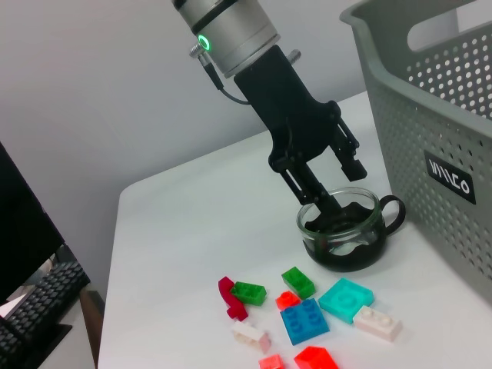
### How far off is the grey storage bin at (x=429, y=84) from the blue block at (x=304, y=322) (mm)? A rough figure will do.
269 mm

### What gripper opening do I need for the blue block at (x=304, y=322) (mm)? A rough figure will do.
30 mm

